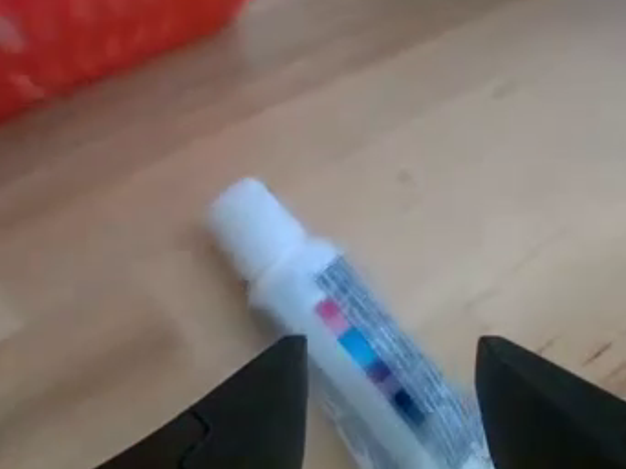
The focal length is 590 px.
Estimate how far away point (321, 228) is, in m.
0.151
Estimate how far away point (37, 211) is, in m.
0.132
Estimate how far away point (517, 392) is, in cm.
8.6
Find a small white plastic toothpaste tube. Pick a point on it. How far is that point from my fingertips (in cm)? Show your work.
Where the fingertips would meet: pixel (396, 367), depth ≈ 11.0 cm
Small white plastic toothpaste tube: pixel (363, 400), depth ≈ 12.3 cm
Forward = object depth - fingertip depth = 12.3 - 11.0 = 1.3 cm
Right of the fingertips ≈ -0.6 cm
Down from the fingertips ≈ 0.9 cm
Total distance = sqrt(forward^2 + right^2 + down^2) = sqrt(1.3^2 + (-0.6)^2 + 0.9^2) = 1.7 cm
